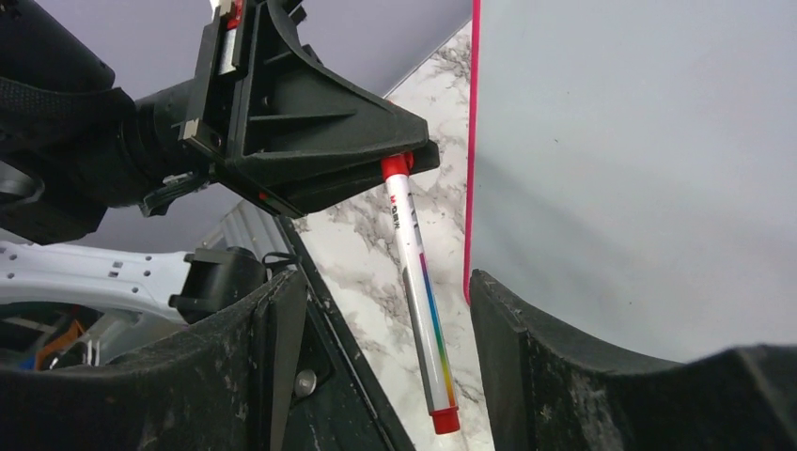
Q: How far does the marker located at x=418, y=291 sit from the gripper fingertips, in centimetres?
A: 1.2 centimetres.
